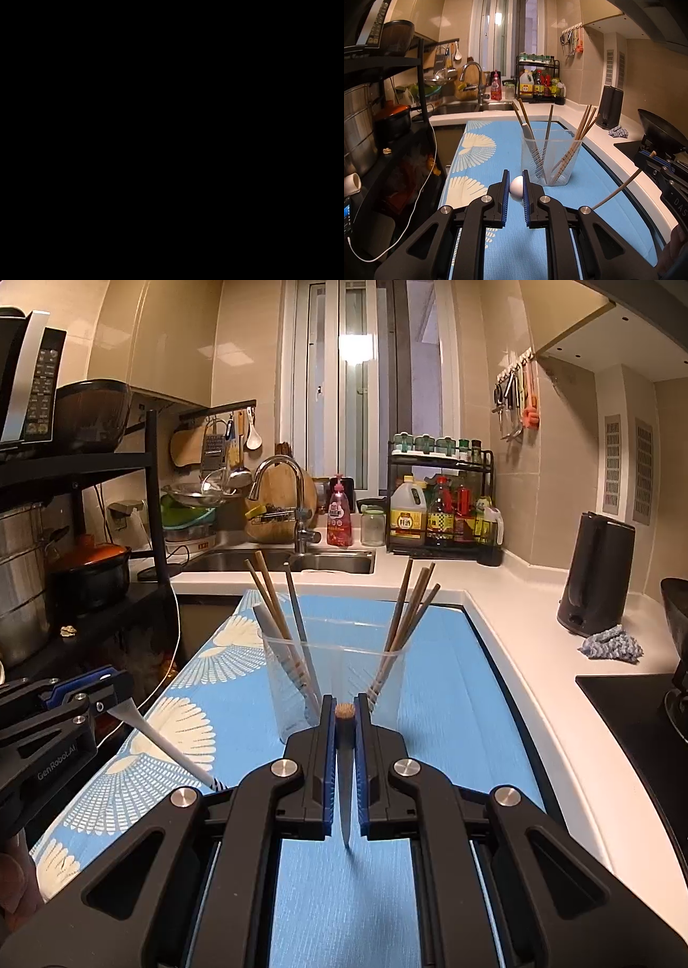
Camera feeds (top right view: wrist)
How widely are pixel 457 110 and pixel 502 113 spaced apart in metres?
0.56

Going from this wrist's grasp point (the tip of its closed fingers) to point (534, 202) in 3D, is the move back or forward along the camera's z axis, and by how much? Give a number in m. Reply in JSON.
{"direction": "back", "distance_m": 0.055}

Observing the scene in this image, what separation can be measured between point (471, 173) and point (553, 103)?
3.200 feet

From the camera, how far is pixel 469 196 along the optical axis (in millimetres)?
306

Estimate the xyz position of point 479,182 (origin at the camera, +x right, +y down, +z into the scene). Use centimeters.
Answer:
(-10.3, 12.1, 35.4)

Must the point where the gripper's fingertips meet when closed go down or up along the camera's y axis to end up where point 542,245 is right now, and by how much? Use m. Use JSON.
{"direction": "down", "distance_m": 0.175}

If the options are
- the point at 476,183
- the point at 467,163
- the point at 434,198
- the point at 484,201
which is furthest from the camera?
the point at 434,198

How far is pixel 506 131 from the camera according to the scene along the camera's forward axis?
643mm

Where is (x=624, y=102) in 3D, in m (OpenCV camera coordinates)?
(0.867, -0.302, 0.757)

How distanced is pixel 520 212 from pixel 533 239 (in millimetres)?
77

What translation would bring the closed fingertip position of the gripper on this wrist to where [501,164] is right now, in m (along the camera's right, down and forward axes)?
(-0.048, 0.046, 0.304)

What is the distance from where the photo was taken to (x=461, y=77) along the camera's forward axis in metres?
0.83

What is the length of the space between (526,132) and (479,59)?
125.1 centimetres

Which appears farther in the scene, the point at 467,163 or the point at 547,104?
the point at 547,104

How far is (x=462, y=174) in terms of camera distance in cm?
37.7

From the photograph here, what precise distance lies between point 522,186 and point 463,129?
0.71 metres

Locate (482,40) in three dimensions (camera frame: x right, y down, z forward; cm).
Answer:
(-34.9, -102.3, 104.2)

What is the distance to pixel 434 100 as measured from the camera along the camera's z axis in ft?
3.19

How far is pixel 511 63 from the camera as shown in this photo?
3.905 feet

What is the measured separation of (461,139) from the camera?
22.62 inches

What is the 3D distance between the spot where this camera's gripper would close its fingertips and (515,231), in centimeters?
18.8

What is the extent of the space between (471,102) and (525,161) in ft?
3.30

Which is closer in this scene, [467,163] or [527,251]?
[527,251]

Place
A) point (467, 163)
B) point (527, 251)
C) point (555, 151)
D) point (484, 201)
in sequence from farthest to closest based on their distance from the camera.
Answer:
1. point (467, 163)
2. point (555, 151)
3. point (527, 251)
4. point (484, 201)

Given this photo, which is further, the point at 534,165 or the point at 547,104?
the point at 547,104

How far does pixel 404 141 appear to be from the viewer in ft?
1.47

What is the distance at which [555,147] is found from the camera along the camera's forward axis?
292 mm
